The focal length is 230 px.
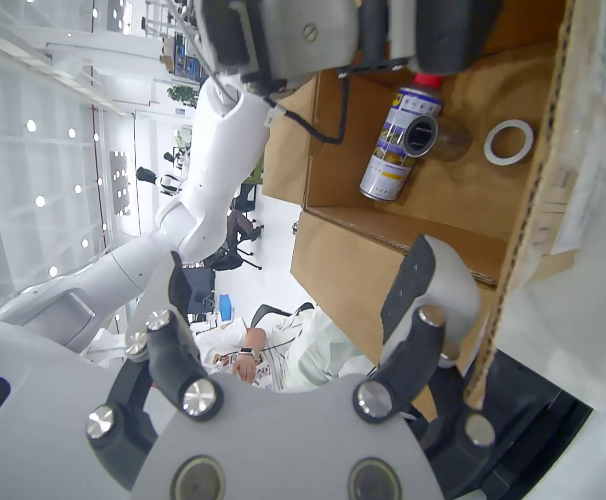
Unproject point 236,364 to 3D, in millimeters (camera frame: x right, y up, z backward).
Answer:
(-268, -449, -901)

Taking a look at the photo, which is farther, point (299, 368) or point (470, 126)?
point (299, 368)

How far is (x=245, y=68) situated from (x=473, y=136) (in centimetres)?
31.0

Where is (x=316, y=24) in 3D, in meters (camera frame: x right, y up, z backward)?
(0.007, 0.124, -0.114)

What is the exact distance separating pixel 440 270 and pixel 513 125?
0.290 metres

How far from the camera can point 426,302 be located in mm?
77

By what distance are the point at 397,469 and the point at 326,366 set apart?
69.5 cm

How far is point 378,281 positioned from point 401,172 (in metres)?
0.203

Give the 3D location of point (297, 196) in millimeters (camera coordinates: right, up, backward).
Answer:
(-14, 100, -417)

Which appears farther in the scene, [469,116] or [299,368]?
[299,368]

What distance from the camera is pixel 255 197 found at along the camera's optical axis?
3.237 metres

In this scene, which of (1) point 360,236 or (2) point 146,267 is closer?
(1) point 360,236

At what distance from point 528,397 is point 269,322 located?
996 millimetres

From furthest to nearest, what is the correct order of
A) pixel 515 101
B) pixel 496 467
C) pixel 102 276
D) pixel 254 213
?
pixel 254 213, pixel 496 467, pixel 102 276, pixel 515 101

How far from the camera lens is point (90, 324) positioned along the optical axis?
328 millimetres

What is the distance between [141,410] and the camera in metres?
0.067

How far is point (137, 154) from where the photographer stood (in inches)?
223.83

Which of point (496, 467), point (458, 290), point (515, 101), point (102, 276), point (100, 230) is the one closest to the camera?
point (458, 290)

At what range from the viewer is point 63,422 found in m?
0.172

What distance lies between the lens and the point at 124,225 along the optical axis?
6194 mm

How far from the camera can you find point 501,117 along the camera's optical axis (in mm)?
254

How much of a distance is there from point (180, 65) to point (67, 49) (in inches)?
87.23

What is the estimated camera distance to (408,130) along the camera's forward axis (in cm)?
29.5
